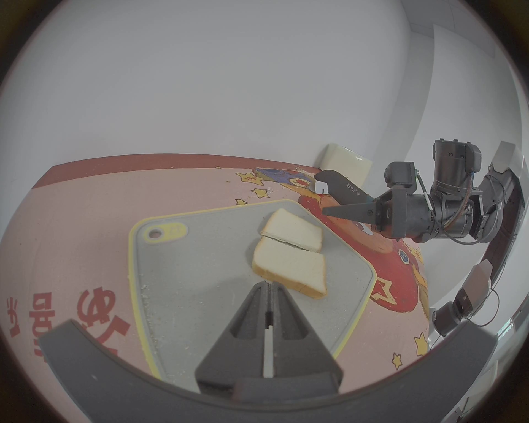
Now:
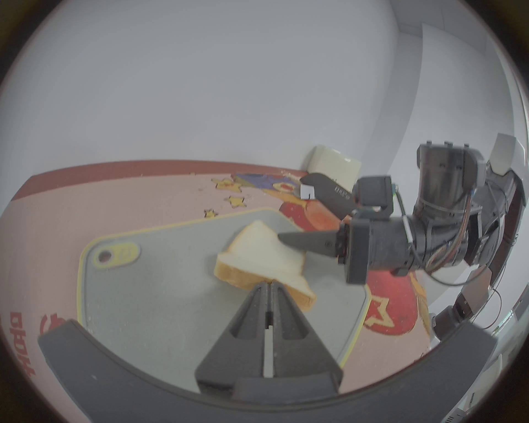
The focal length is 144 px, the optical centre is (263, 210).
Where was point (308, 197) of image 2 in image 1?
[322, 192]
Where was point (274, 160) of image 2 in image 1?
[289, 156]
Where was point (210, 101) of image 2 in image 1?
[232, 100]
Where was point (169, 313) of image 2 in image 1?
[220, 277]
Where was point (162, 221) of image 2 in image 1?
[201, 206]
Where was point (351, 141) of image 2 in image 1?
[363, 140]
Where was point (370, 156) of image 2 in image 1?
[382, 155]
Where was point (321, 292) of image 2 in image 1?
[336, 268]
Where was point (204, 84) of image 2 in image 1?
[228, 85]
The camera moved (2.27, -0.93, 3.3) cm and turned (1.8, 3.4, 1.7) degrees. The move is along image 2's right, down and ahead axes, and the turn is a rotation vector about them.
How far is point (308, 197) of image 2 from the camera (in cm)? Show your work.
In image 1: (322, 192)
Lens distortion: small
With the camera's turn undone = (322, 192) rotated by (-1.8, -3.4, -1.7) degrees = (312, 195)
Parallax in x = 312 - 308 = 4 px, too small to triangulate
Depth by eye ≈ 34.3 cm
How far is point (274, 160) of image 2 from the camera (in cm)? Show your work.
In image 1: (289, 156)
Lens distortion: small
With the camera's turn undone = (289, 156) rotated by (-1.8, -3.4, -1.7) degrees = (279, 161)
Parallax in x = 279 - 274 = 5 px, too small to triangulate
Depth by eye ≈ 54.4 cm
